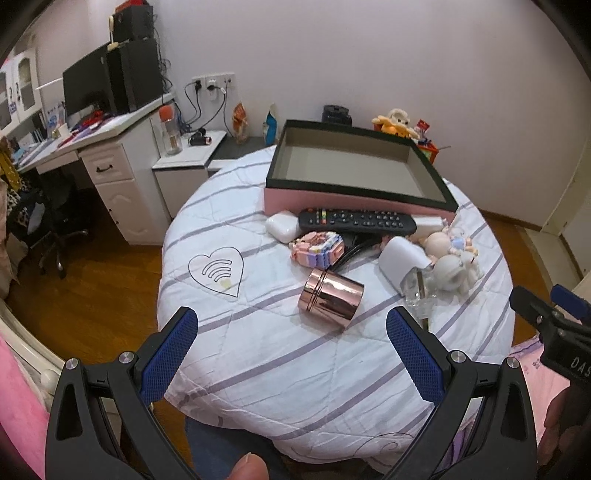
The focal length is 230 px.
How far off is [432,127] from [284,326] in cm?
143.3

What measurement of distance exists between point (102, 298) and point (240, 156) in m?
1.088

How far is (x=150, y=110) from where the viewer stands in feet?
2.617

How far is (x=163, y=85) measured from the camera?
35.98 inches

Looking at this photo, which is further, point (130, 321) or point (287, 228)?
point (130, 321)

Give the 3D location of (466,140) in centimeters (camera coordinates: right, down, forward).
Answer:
(116.6, -67.1, 104.9)

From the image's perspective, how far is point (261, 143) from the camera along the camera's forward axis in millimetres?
1129

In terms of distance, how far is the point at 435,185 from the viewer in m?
0.324

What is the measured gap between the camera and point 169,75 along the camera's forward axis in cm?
88.2

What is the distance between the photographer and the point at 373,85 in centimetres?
93.0

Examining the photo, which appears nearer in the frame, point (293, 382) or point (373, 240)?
point (293, 382)

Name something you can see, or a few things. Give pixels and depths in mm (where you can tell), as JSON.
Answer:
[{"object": "white earbud case", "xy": [283, 226], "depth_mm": 275}, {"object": "black remote", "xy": [356, 221], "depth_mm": 261}, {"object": "pink brick toy", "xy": [317, 249], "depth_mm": 230}, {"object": "rose-gold tin", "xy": [330, 297], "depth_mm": 193}, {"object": "monitor", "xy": [87, 80]}]

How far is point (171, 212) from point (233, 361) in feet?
3.915

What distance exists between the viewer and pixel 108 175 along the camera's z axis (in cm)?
76.2

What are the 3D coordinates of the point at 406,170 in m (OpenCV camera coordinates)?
(0.248, -0.153, 0.419)

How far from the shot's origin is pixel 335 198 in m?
0.280

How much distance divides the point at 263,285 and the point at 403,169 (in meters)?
0.381

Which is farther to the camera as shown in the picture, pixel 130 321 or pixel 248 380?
pixel 130 321
